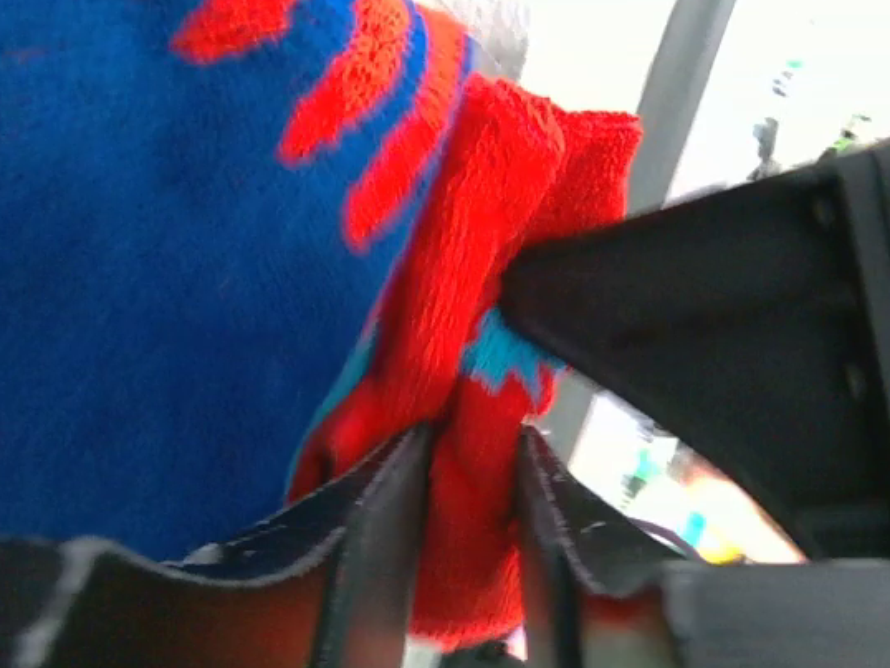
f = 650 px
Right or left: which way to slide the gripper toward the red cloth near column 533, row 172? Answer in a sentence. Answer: With the gripper as reference, the red cloth near column 533, row 172 sits to the right.
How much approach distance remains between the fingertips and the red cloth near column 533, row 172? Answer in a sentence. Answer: The red cloth near column 533, row 172 lies ahead of the gripper tips, along the gripper axis, by 2.4 cm.
